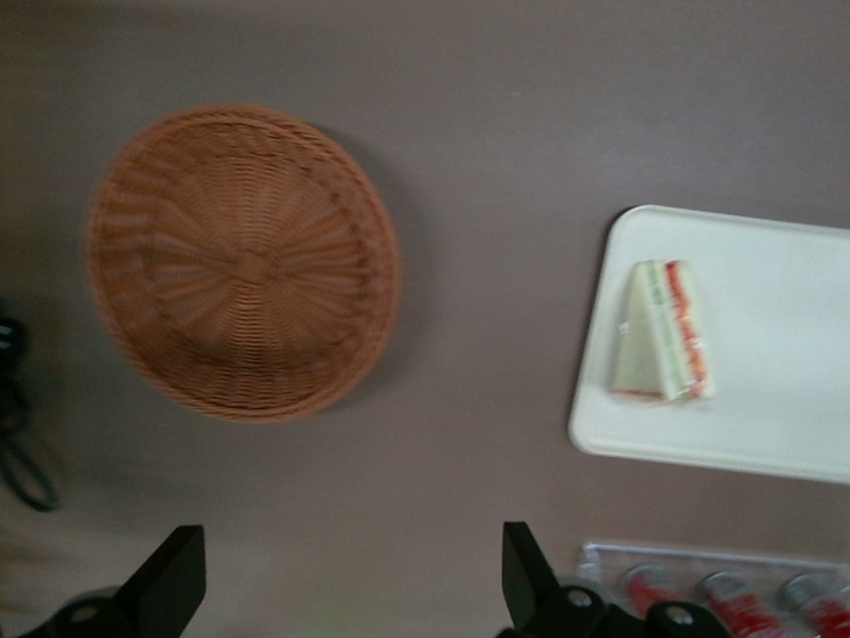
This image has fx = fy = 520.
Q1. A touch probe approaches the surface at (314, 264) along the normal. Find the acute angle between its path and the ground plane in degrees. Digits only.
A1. 88

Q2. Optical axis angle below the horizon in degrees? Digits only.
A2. 76

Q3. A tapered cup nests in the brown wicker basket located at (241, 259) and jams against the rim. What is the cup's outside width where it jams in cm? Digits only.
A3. 28

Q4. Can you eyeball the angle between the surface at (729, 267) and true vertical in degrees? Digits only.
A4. 90

